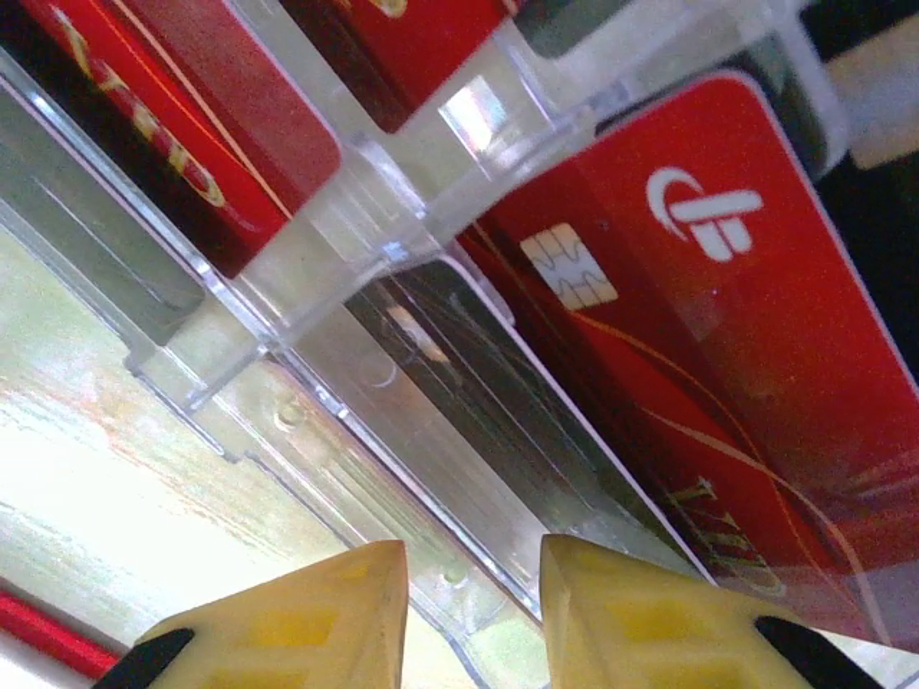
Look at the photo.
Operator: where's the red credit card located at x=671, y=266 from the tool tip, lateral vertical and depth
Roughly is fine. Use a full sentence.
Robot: Relative to the jaws and in their own frame, the red credit card located at x=671, y=266 is 19 mm right, 56 mm up and 14 mm back.
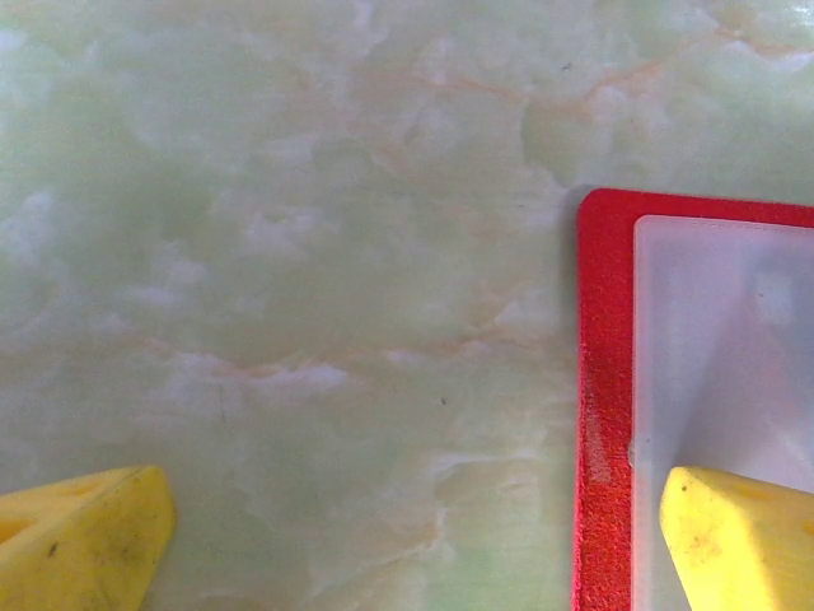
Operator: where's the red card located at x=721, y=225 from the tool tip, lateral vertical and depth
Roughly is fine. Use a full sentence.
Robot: Relative to the jaws and in their own frame, the red card located at x=721, y=225 is 69 mm right, 34 mm up and 38 mm forward.
